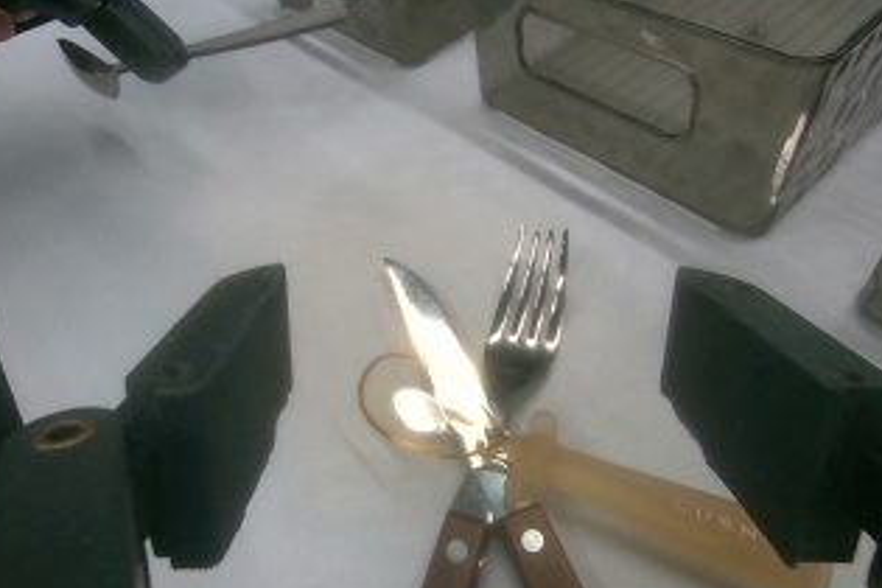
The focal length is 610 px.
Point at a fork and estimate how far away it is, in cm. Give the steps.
Pixel: (527, 317)
Edge pixels: (494, 313), (562, 332)
Apparent size = sqrt((562 - 494)**2 + (332 - 313)**2) = 71 px
True size ~ 2.5 cm
Distance from the camera = focal length * true size / apparent size = 610 * 2.5 / 71 = 21.5 cm
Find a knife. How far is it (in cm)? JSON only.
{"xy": [483, 513], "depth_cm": 17.2}
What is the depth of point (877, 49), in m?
0.20
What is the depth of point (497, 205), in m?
0.26
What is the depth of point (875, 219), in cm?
22.7
